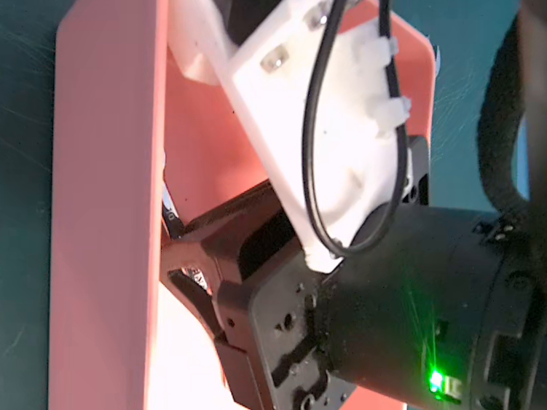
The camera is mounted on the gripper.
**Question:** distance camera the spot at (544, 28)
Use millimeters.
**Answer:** About 82 mm

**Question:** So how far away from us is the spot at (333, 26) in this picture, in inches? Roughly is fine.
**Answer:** About 5 in

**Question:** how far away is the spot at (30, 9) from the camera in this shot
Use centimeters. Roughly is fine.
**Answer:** About 18 cm

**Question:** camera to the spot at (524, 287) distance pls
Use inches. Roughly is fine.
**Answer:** About 5 in

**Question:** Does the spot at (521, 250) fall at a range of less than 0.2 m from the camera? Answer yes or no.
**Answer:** Yes

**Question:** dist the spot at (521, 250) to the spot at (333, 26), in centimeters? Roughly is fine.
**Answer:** About 7 cm

